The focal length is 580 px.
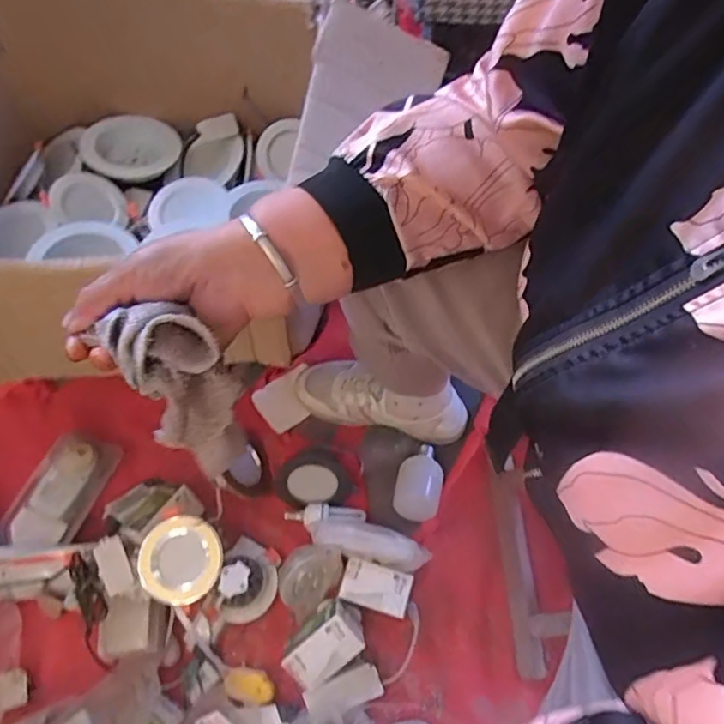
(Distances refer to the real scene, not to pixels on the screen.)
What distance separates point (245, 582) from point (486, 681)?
0.307 m

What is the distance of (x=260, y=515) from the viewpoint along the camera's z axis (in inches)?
30.52

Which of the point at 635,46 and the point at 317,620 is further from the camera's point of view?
the point at 317,620

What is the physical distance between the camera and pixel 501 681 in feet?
2.228

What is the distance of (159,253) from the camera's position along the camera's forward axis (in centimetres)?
33.6

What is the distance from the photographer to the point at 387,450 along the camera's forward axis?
0.817m

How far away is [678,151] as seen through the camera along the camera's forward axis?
20.7 cm

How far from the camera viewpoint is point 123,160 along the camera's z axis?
85.8 centimetres

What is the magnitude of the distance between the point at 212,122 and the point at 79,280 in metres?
0.359

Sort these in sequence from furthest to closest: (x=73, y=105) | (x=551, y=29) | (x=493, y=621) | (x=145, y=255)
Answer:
(x=73, y=105)
(x=493, y=621)
(x=145, y=255)
(x=551, y=29)

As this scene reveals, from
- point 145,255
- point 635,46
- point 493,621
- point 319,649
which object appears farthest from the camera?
point 493,621

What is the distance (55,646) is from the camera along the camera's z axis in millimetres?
712

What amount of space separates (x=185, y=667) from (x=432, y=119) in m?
0.661

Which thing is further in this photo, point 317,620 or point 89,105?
point 89,105

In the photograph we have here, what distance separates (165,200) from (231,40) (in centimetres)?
22.0

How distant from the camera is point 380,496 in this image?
78.9 cm

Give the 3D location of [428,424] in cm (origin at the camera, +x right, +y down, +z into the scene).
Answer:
(9.0, 8.4, 77.6)

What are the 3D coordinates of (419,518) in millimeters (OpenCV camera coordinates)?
(74, 201, 737)

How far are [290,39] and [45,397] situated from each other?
24.24 inches

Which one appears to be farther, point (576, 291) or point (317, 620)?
point (317, 620)

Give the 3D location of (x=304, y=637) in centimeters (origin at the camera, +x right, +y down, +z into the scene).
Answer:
(-6.6, 31.5, 65.7)

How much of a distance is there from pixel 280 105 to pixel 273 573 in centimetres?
65.3

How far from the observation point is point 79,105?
0.892m
